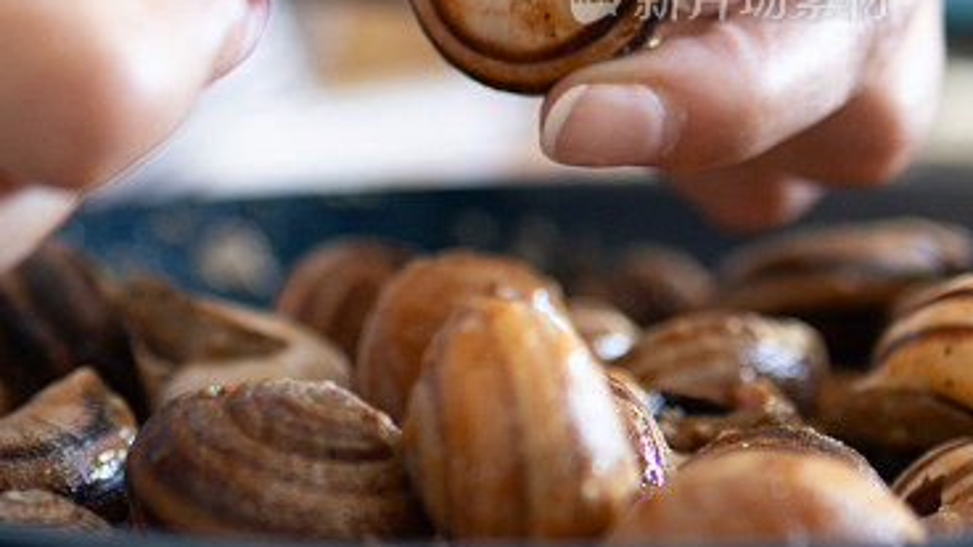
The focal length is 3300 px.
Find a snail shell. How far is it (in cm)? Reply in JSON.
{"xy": [768, 500], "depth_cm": 35.4}
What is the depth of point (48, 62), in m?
0.35
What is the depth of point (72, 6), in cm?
35.6
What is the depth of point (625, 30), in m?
0.44
